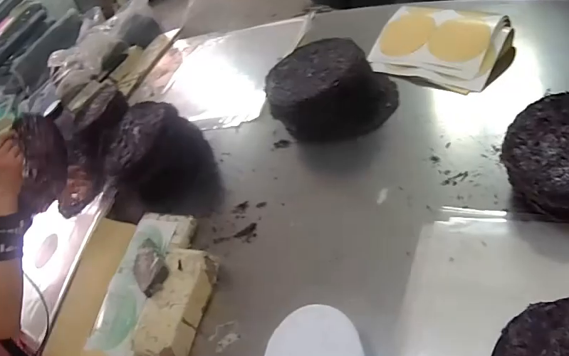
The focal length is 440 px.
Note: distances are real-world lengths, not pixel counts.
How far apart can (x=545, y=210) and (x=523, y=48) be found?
49.8 cm

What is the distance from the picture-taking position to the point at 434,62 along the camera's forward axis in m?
0.84

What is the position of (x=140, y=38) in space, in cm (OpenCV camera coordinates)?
(-64.6, -57.9, 174.4)

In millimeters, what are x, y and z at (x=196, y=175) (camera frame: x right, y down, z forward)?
(-200, -7, 975)

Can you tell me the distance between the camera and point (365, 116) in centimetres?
83.3

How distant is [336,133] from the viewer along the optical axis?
2.762ft

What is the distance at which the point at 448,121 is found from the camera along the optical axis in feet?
2.49

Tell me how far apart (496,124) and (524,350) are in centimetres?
42.6

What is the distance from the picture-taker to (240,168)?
0.93 metres

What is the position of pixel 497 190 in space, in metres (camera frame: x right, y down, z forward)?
(0.330, 0.019, 0.623)

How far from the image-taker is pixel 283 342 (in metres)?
0.57

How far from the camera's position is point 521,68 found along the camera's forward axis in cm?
82.5

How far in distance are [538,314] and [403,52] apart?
25.53 inches

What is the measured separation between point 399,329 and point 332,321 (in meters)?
0.09

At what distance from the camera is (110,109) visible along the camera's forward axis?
4.068 ft

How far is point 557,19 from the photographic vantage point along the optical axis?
0.85 m
